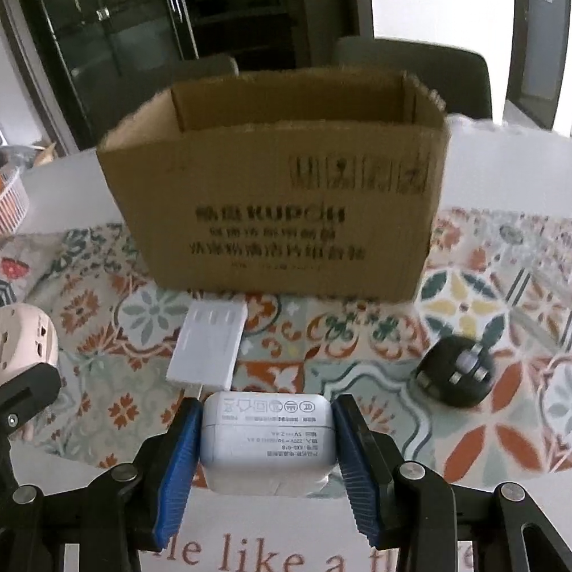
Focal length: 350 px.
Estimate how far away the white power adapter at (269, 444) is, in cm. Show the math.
Actual span ≈ 4.0 cm
Edges: (200, 441), (336, 447)
Span in pixels = sqrt((336 - 200)^2 + (447 - 441)^2) = 136 px
Distance from the camera = focal length * actual span / span in pixels = 350 * 4.0 / 136 = 10.3 cm
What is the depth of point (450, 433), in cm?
20.9
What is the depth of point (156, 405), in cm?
25.6
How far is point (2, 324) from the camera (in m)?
0.140
